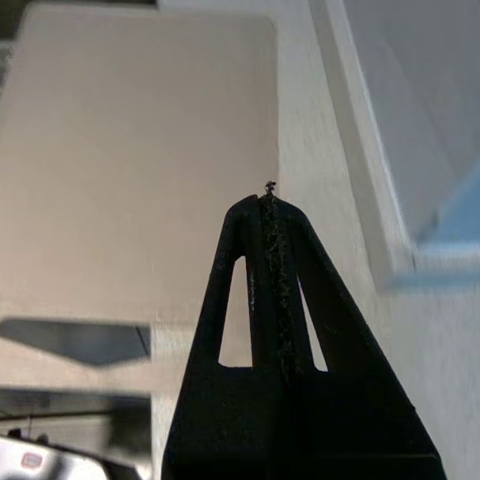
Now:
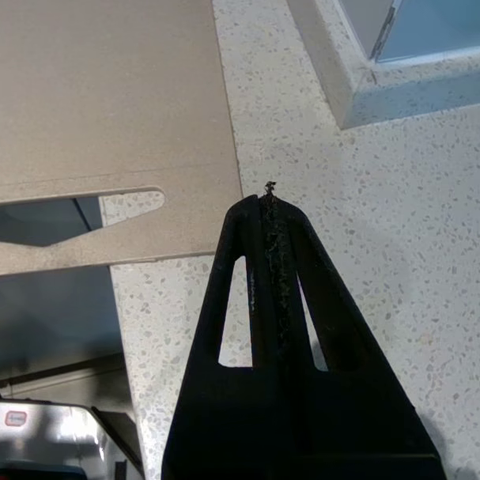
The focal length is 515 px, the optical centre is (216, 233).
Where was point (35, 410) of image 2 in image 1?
[51, 455]
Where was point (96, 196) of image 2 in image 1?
[149, 326]
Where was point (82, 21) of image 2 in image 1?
[161, 154]
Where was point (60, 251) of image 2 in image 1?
[110, 373]
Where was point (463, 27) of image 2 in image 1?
out of view
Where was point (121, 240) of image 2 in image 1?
[165, 373]
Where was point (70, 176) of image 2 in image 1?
[130, 304]
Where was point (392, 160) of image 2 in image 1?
[421, 332]
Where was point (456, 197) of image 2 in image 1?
[476, 379]
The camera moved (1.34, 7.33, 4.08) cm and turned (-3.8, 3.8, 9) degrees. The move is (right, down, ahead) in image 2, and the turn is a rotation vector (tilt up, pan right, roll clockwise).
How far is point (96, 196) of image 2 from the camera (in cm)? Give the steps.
In image 1: (149, 326)
Lens distortion: small
Corrected for the turn = (149, 326) rotated by (3.8, -3.8, -9) degrees = (128, 304)
Parallax in y = 304 - 196 = 108 px
Pixels from centre = 304 - 233 = 71 px
Depth = (focal length * move down - pixels from centre * move ahead) / parallax = (515 * 7.33 - 71 * 4.08) / 108 = (3774.95 - 289.68) / 108 = 3485.27 / 108 = 32.3 cm
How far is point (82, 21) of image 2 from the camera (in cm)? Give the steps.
In image 1: (161, 154)
Lens distortion: small
Corrected for the turn = (161, 154) rotated by (3.8, -3.8, -9) degrees = (111, 130)
Parallax in y = 130 - 21 = 109 px
Pixels from centre = 130 - 233 = -103 px
Depth = (focal length * move down - pixels from centre * move ahead) / parallax = (515 * 7.33 - (-103) * 4.08) / 109 = (3774.95 - (-420.24)) / 109 = 4195.19 / 109 = 38.5 cm
